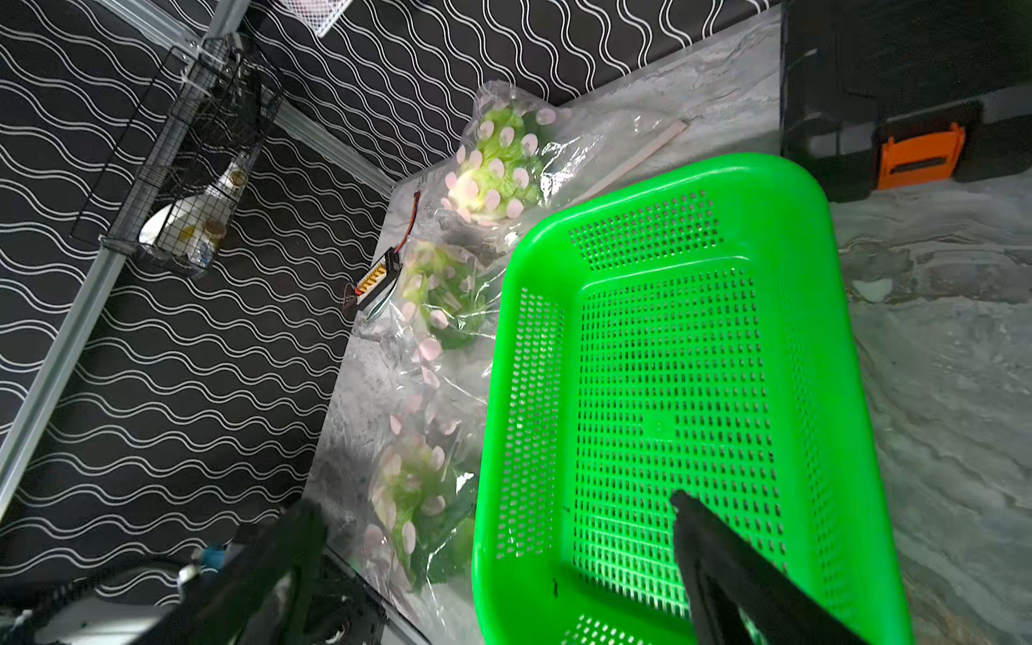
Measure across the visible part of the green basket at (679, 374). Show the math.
Real size ≈ 27.4 cm
Opposite edges: (490, 401), (864, 398)
Size in the image = √((864 − 490)² + (401 − 398)²) = 374 px
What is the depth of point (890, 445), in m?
0.248
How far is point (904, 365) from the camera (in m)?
0.255
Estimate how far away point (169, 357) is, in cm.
62.6
